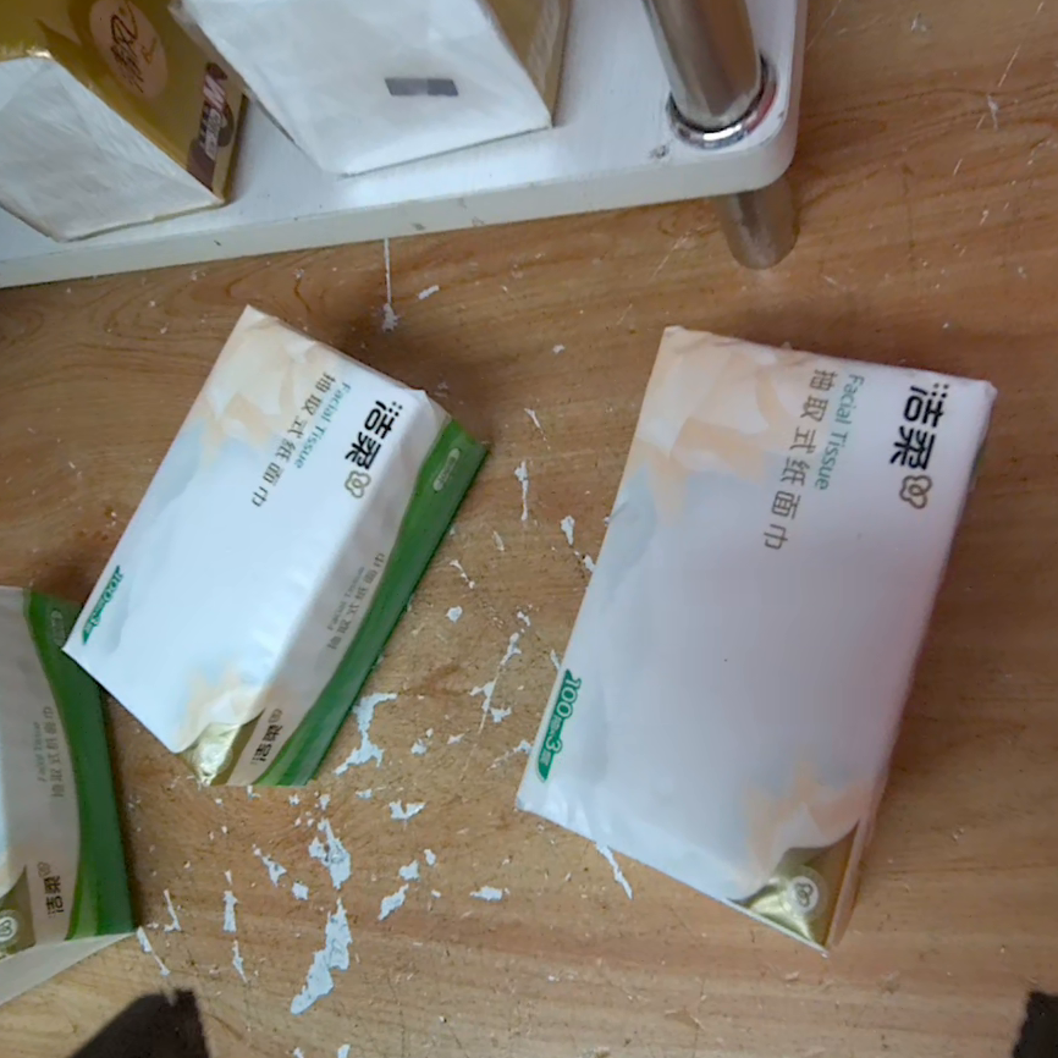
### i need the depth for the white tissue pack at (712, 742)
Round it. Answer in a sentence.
Looking through the camera, the white tissue pack at (712, 742) is about 0.20 meters away.

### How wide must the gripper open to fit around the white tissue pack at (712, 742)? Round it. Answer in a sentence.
Measured across, the white tissue pack at (712, 742) comes to 0.08 meters.

